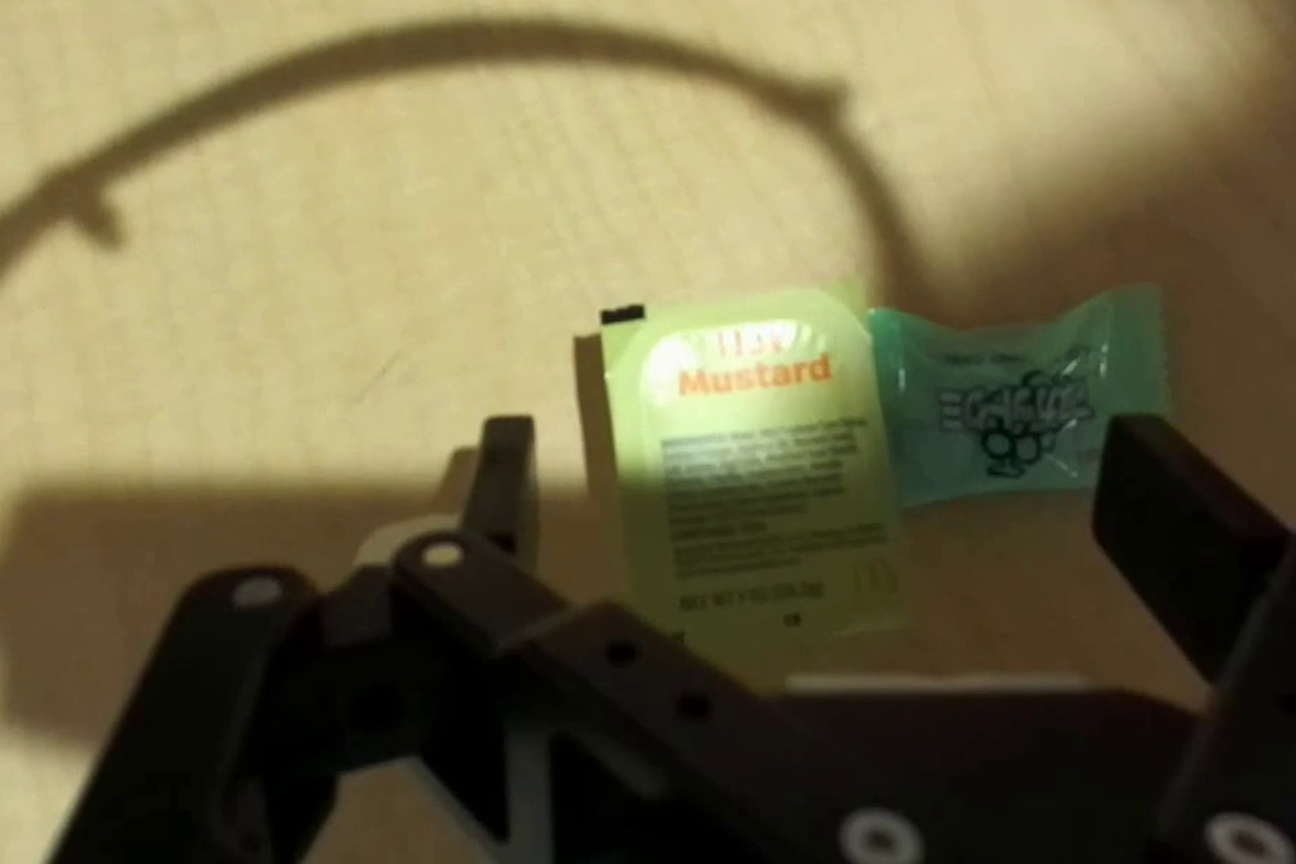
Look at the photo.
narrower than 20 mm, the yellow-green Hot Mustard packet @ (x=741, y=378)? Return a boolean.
false
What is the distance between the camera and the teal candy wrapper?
191 mm
